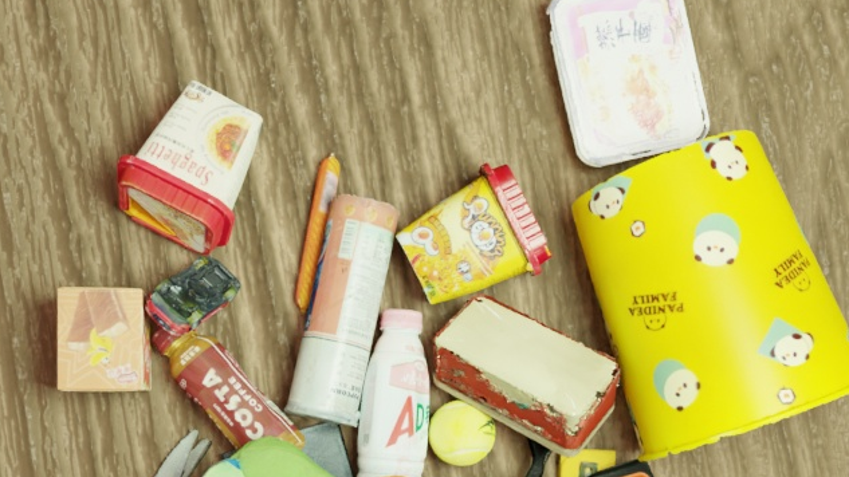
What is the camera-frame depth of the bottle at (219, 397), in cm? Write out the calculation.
Opposite edges: (190, 331), (298, 445)
Real span parallel to the image plane: about 15.0 cm
Span in the image = sqrt((298 - 190)^2 + (445 - 331)^2) = 157 px
Focal length: about 1230 px
Depth = focal length * real span / span in the image = 1230 * 15.0 / 157 = 117.5 cm
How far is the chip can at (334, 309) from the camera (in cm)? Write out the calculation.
Opposite edges: (368, 198), (321, 421)
Real span parallel to the image plane: about 22.0 cm
Span in the image = sqrt((368 - 321)^2 + (421 - 198)^2) = 228 px
Depth = focal length * real span / span in the image = 1230 * 22.0 / 228 = 118.7 cm
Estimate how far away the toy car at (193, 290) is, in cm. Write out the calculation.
Opposite edges: (154, 323), (228, 269)
Real span parallel to the image plane: about 8.6 cm
Span in the image = sqrt((228 - 154)^2 + (323 - 269)^2) = 92 px
Depth = focal length * real span / span in the image = 1230 * 8.6 / 92 = 115.0 cm
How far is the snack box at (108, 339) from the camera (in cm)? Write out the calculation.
Opposite edges: (103, 287), (103, 392)
Real span parallel to the image plane: about 9.9 cm
Span in the image = 392 - 287 = 105 px
Depth = focal length * real span / span in the image = 1230 * 9.9 / 105 = 116.0 cm
